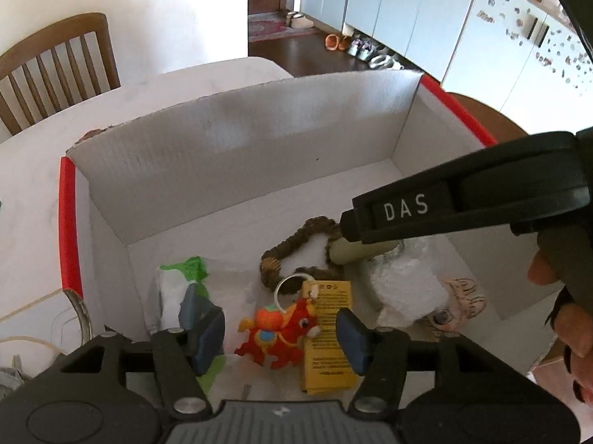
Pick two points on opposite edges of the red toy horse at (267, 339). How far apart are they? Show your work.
True size ~ 5.1 cm
Endpoints: (235, 350), (317, 324)
Size in pixels = sqrt((317 - 235)**2 + (350 - 324)**2) = 86 px
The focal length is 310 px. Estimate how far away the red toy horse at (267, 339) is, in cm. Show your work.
Distance = focal length * true size / size in pixels = 310 * 5.1 / 86 = 18.4 cm
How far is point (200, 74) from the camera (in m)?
0.385
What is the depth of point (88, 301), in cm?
11.8
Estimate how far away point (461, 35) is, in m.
1.240
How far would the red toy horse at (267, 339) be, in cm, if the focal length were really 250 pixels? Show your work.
Distance = focal length * true size / size in pixels = 250 * 5.1 / 86 = 14.8 cm
